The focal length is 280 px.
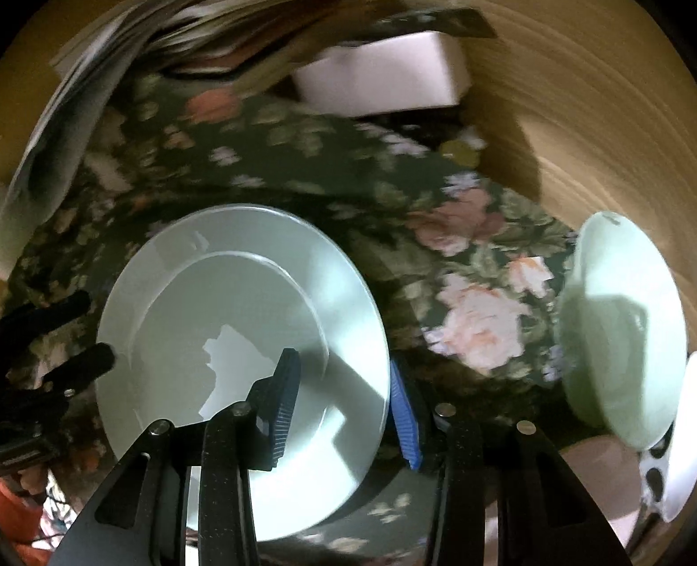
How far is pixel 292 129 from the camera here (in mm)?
91

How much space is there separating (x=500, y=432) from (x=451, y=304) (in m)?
0.077

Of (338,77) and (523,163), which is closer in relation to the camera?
(338,77)

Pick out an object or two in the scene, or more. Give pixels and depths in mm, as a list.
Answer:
- pale green plate [222, 317]: 140 mm

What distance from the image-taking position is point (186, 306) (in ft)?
0.468

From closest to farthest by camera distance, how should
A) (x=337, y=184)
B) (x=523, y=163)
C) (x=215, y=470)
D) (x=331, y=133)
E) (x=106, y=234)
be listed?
(x=215, y=470), (x=331, y=133), (x=337, y=184), (x=523, y=163), (x=106, y=234)

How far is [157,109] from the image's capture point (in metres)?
0.081

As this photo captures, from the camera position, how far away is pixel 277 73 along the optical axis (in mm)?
95

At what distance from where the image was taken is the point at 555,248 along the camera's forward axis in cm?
14.6

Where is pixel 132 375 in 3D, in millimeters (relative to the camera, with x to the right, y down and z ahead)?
(-139, 59, 129)

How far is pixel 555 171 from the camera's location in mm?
136

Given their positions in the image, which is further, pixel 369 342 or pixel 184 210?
pixel 184 210

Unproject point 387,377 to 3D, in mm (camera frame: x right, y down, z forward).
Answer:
(16, 39, 107)

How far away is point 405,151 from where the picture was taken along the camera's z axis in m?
0.100

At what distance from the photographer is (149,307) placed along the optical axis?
0.470 ft

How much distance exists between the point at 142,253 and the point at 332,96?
147mm

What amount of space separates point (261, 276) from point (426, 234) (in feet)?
0.311

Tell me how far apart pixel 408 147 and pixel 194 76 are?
9.4cm
